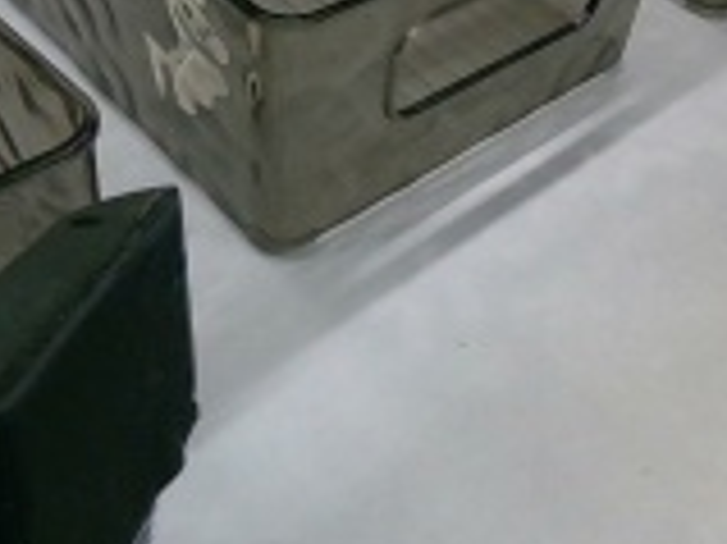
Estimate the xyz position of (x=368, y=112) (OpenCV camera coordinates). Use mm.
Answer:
(1, -40, 245)

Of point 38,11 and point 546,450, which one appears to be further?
point 38,11

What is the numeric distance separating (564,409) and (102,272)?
6.95 inches

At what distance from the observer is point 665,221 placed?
282mm

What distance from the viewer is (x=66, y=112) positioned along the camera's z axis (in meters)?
0.188

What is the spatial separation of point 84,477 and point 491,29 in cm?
27.8

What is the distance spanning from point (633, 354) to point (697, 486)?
0.124 feet

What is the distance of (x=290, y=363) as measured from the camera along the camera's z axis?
9.64 inches

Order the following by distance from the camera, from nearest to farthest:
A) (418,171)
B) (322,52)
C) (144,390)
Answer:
1. (144,390)
2. (322,52)
3. (418,171)

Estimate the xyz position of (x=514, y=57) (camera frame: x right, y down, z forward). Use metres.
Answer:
(0.043, -0.062, 0.277)

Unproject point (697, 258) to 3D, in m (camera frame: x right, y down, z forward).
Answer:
(0.094, -0.004, 0.273)

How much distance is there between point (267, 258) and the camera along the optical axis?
0.264 m

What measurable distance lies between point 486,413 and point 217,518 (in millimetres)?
65

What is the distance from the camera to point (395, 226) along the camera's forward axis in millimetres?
275

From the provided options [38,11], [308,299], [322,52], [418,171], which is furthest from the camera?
[38,11]

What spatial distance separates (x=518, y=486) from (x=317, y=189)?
0.288 feet

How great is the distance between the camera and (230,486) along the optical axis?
224mm

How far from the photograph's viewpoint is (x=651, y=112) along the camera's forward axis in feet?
1.026

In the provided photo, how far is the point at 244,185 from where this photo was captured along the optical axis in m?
0.252

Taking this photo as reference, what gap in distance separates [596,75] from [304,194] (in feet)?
0.413

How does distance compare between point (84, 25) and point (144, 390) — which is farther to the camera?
point (84, 25)

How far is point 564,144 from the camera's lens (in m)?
0.300

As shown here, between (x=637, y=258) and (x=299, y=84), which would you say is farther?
(x=637, y=258)
